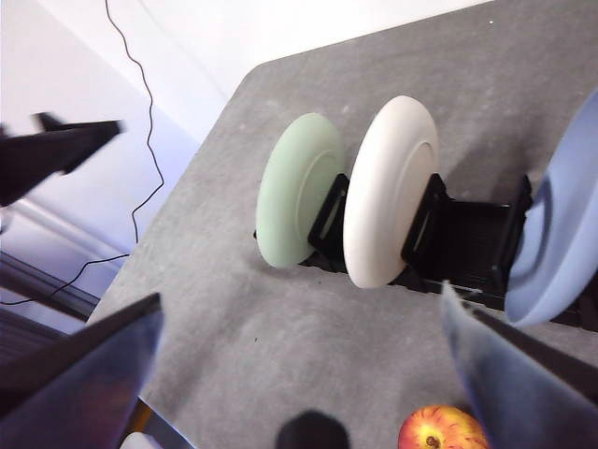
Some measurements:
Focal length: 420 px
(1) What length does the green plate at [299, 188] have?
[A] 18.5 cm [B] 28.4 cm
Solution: A
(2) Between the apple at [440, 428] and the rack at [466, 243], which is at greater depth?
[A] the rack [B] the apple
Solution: A
